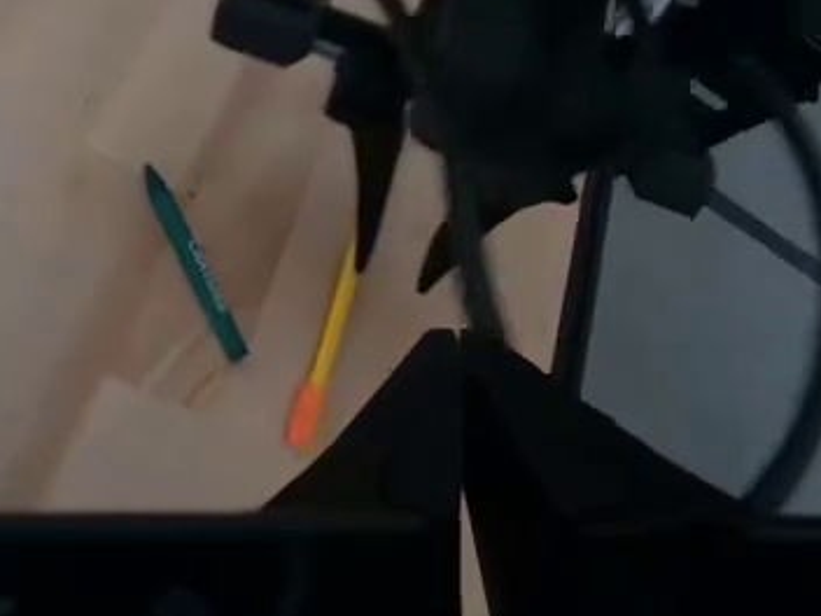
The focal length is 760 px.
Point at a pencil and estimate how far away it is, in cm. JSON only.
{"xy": [162, 197], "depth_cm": 31.0}
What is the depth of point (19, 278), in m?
0.277
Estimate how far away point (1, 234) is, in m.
0.279
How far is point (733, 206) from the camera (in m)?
1.853
